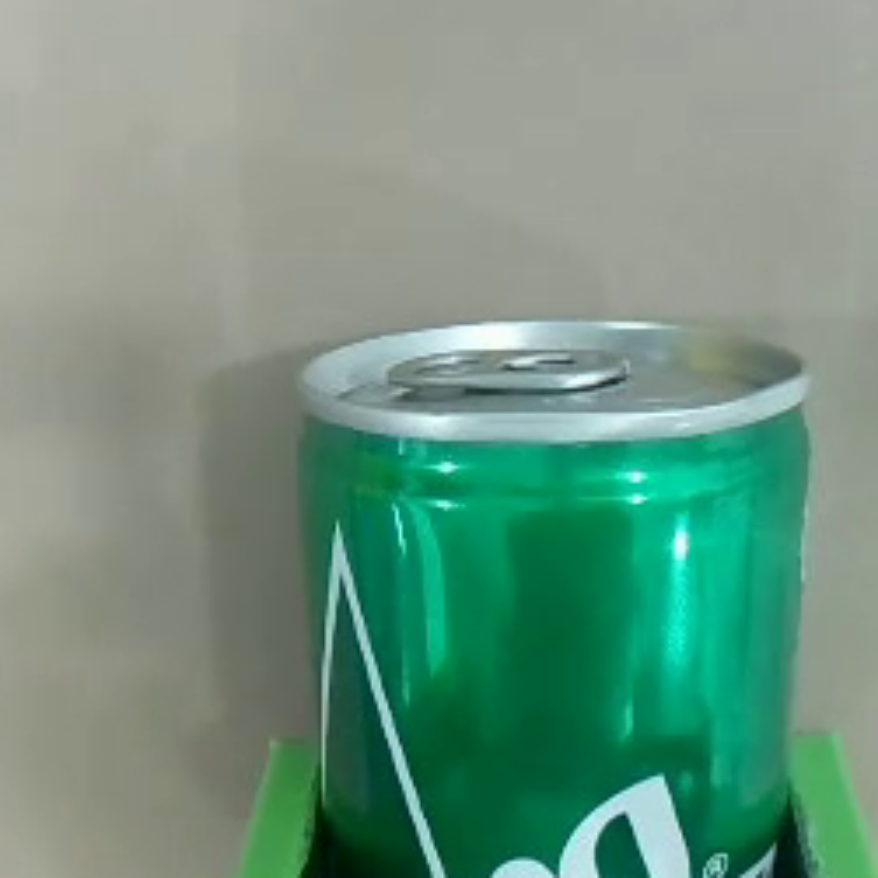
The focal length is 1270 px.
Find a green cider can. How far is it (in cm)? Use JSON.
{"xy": [554, 512], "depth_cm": 10.6}
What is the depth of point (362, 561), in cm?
11.3
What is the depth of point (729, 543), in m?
0.11
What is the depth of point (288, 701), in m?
0.16
